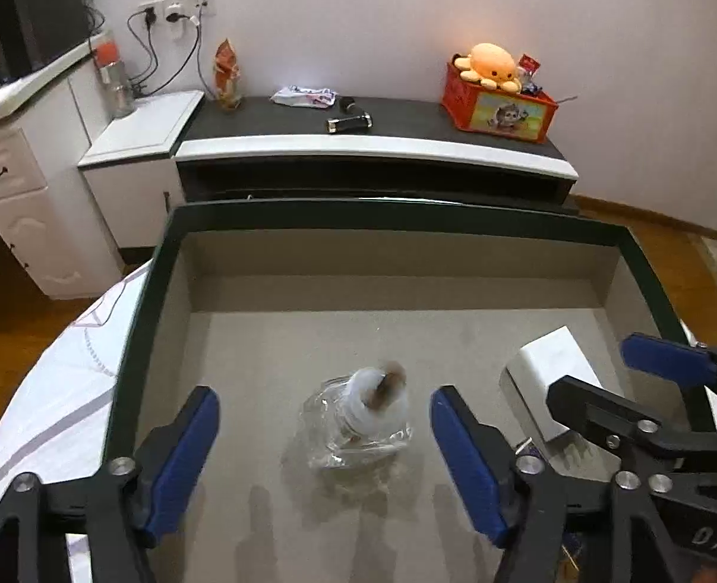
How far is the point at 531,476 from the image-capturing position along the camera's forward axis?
0.225 ft

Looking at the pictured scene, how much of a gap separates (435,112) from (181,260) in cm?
111.4

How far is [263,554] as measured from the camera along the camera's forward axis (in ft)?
0.401

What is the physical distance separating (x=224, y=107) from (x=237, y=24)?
27.9 centimetres

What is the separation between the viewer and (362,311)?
20.3cm

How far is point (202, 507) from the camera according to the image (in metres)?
0.131

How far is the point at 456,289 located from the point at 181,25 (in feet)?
3.771

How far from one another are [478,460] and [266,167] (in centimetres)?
92.8

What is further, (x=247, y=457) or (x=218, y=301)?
(x=218, y=301)

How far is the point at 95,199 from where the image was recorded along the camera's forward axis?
855 mm

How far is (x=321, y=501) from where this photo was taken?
141 millimetres

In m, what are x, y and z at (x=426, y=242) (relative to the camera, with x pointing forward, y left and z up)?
(0.199, -0.037, 0.027)

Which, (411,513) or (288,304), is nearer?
(411,513)

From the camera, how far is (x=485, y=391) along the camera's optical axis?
7.12 inches

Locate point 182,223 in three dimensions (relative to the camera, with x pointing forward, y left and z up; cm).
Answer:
(16.6, 8.7, 3.5)

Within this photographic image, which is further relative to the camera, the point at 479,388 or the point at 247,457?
the point at 479,388

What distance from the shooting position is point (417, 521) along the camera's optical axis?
139 millimetres

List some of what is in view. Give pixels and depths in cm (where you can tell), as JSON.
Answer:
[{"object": "desk", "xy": [4, 142]}, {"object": "orange box", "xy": [500, 100], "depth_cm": 92.2}, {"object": "clear glass bottle", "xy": [360, 428]}, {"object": "white striped cloth", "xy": [51, 392], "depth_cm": 14.6}, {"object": "dark-rimmed tray", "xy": [390, 213], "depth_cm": 18.6}, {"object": "white plug charger", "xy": [550, 374]}]
